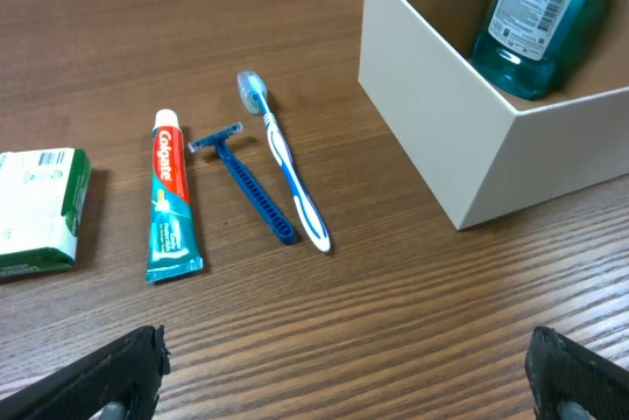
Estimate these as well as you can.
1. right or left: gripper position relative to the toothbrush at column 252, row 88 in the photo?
Right
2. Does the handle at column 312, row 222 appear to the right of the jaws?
Nope
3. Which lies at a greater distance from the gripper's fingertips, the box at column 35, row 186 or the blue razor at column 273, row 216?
The box
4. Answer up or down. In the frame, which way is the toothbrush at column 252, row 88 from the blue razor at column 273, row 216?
Up
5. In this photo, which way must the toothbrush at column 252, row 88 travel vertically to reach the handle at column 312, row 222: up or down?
Down
